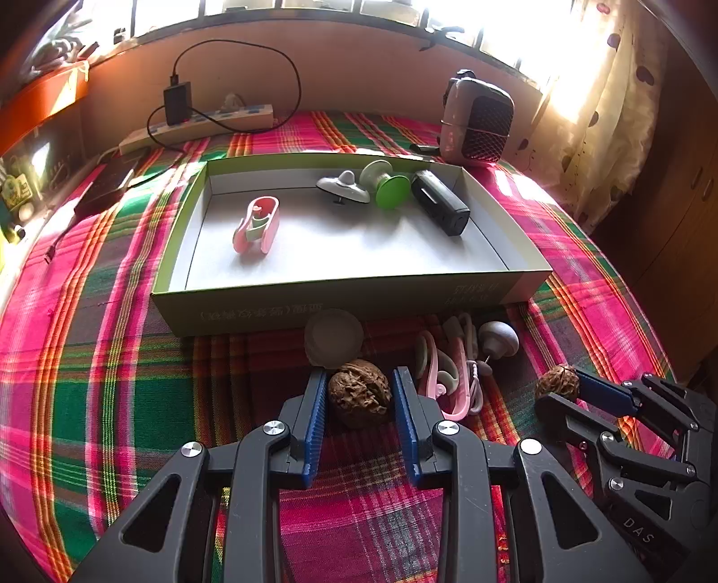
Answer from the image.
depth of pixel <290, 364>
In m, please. around 0.131 m
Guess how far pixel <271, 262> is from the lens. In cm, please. around 16.7 cm
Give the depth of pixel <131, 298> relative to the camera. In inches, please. around 5.3 in
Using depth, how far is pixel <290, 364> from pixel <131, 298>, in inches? around 4.7 in
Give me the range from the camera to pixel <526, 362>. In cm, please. around 15.4 cm
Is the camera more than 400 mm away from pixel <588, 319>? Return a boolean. false
